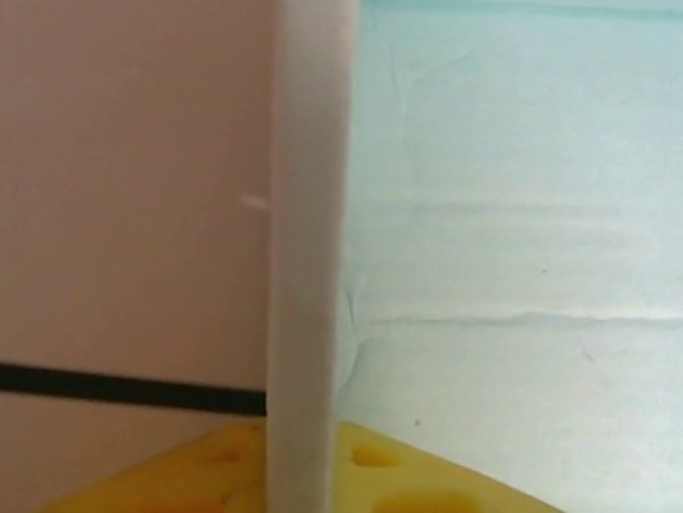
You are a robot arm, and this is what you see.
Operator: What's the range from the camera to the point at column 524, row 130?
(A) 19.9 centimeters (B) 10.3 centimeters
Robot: B
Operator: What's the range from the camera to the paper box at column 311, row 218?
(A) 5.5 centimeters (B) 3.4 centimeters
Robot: A
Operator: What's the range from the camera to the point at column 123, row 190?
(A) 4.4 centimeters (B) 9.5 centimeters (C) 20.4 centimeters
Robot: B
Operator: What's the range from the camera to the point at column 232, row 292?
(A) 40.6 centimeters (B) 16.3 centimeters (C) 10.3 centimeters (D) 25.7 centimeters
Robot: C
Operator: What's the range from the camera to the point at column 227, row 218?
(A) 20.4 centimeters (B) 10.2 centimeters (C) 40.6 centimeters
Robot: B
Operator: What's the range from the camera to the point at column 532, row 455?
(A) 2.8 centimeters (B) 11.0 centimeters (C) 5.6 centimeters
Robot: B
